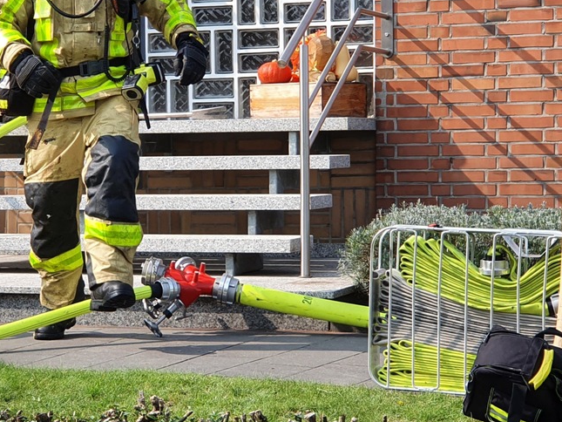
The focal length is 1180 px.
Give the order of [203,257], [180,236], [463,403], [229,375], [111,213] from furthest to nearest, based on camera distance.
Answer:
[203,257] > [180,236] > [111,213] > [229,375] > [463,403]

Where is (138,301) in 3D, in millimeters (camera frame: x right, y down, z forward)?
(-775, 492, 6417)

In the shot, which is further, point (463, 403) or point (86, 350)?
point (86, 350)

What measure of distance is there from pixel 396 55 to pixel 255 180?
1380mm

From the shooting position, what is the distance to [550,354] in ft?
12.1

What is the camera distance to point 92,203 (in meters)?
6.09

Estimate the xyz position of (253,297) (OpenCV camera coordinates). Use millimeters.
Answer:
(-131, 418, 5696)

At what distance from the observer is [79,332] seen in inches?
262

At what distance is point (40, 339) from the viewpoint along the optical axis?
6383 mm

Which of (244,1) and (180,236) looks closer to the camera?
(180,236)

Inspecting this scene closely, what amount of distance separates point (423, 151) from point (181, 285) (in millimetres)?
3090

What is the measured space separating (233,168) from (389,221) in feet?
4.42

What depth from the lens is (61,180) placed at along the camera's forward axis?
6396 mm

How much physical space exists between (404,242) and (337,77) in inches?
145

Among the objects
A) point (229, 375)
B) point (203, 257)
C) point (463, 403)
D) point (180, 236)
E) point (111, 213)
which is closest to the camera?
point (463, 403)

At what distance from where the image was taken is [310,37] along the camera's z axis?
8.32 m

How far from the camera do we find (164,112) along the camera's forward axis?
9.44 m

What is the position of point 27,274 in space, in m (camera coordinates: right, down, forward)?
(-1.67, 0.42, 7.71)

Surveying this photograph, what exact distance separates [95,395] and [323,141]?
171 inches

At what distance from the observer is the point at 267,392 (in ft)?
14.7

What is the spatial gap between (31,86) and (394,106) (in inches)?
124

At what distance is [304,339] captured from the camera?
6.31m

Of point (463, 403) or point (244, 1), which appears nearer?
point (463, 403)
